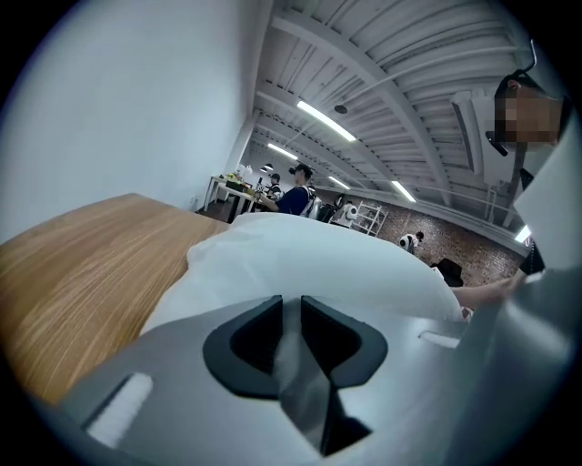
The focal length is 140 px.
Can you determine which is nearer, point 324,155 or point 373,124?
point 373,124

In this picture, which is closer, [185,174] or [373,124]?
[185,174]

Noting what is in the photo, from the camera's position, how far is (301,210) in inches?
57.89

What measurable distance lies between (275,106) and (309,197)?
3179mm

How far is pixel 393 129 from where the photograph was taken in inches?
76.09

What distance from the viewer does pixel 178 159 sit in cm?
102.1

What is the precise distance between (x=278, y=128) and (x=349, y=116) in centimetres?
229.5

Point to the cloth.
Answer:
(346, 265)

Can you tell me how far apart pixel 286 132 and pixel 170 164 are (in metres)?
3.92

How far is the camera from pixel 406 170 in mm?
2962

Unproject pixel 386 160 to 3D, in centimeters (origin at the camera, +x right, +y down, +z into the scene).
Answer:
(268.0, -199.0, 316.1)

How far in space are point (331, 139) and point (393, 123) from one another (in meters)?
2.01

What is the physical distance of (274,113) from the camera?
3152 millimetres

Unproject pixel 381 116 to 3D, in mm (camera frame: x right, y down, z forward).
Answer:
(1655, -2091, 1793)

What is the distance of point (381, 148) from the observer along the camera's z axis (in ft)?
9.09

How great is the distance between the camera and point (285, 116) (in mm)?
3154

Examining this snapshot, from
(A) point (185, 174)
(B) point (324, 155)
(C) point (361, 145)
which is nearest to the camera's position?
(A) point (185, 174)

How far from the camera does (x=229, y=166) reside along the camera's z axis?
11.306ft
